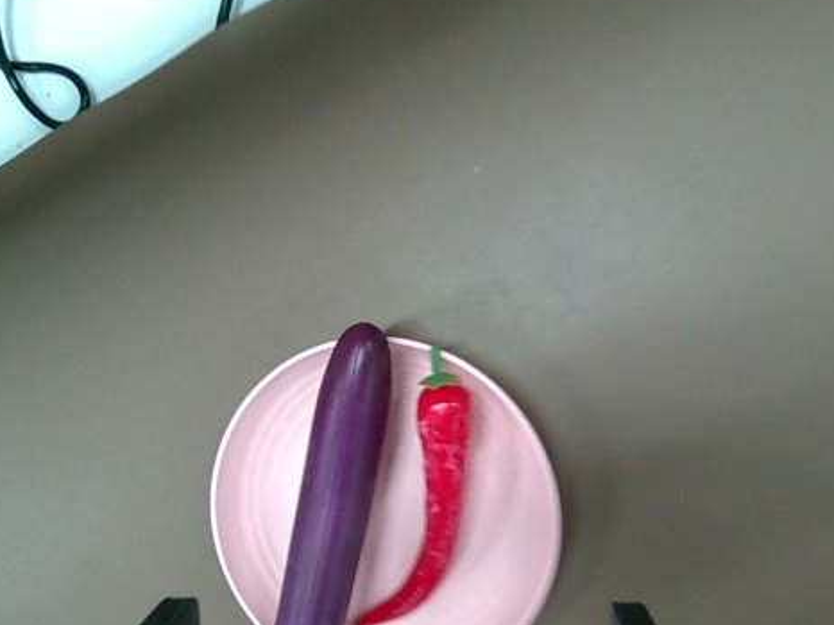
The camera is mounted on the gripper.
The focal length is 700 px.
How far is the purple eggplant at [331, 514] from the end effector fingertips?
189 mm.
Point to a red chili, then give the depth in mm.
[437, 507], 363 mm
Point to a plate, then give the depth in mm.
[500, 452], 376 mm
